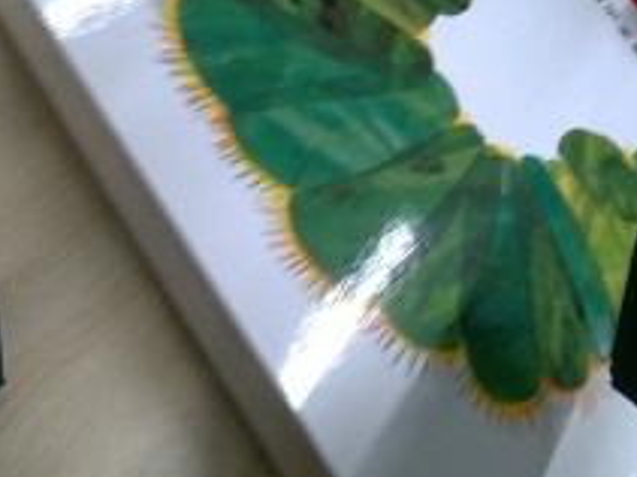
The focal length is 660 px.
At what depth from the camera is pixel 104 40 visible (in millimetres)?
95

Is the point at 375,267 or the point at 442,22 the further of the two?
the point at 442,22

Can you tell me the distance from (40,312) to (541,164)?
93 millimetres

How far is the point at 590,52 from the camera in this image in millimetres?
145

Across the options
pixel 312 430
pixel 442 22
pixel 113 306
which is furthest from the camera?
pixel 442 22

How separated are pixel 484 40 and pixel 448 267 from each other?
0.05m

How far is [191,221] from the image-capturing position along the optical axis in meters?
0.09

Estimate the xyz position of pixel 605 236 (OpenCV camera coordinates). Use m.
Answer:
(0.051, 0.000, 0.124)

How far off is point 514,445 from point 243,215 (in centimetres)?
4.9

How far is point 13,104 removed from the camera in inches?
4.15

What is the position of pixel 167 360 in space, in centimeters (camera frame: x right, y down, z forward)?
(-2.5, 2.0, 10.6)

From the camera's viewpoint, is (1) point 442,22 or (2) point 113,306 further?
(1) point 442,22

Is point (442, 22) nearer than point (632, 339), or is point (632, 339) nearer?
point (632, 339)

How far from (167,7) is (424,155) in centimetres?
5.0

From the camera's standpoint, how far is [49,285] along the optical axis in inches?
3.95

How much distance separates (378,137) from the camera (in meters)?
0.11

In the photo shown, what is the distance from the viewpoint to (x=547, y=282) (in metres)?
0.12

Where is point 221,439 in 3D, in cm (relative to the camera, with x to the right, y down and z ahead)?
(-1.6, 3.3, 10.7)

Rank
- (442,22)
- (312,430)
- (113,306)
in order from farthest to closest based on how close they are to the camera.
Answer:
(442,22) → (113,306) → (312,430)

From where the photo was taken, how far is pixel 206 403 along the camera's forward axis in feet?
0.35

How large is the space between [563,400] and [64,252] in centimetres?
7.9

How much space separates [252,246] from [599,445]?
2.29 inches

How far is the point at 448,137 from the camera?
0.389 ft
